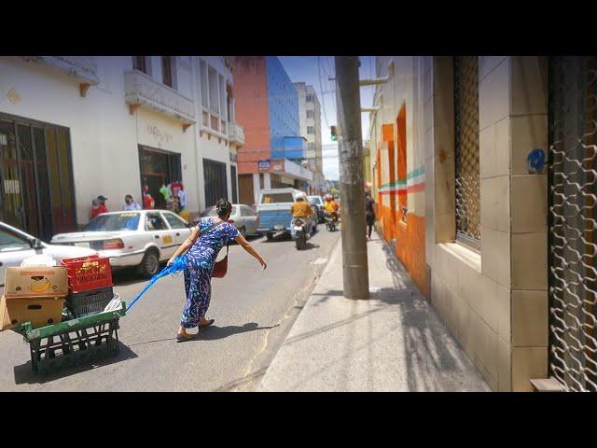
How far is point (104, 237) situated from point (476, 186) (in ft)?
21.2

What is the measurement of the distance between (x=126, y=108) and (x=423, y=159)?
1139cm

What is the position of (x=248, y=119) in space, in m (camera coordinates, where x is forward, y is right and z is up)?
(30.00, -3.45, 7.19)

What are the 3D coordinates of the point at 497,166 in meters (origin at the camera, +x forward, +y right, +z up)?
(3.06, 1.41, 0.41)

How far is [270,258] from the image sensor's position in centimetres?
1102

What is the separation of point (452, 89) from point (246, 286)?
458 cm

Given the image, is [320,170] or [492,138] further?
[320,170]

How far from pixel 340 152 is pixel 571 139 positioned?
3822 millimetres

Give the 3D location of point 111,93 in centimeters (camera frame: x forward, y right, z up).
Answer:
(1366, -589, 410)

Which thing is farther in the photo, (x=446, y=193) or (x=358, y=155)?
(x=358, y=155)

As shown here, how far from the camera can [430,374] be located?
12.0ft

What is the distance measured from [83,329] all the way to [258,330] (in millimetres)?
1941

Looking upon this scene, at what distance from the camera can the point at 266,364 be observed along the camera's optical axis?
421 centimetres

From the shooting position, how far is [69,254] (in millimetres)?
7227

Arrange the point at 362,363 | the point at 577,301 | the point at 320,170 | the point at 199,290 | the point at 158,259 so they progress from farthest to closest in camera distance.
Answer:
the point at 320,170 > the point at 158,259 > the point at 199,290 > the point at 362,363 > the point at 577,301

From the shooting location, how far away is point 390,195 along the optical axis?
1195 centimetres

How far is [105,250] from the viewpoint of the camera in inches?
308

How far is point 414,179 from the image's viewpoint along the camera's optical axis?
6922 millimetres

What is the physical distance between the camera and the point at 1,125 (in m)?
10.5

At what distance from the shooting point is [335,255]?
431 inches

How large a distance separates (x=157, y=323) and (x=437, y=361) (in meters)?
3.38

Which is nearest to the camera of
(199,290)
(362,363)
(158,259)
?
(362,363)

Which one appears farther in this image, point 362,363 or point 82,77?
point 82,77
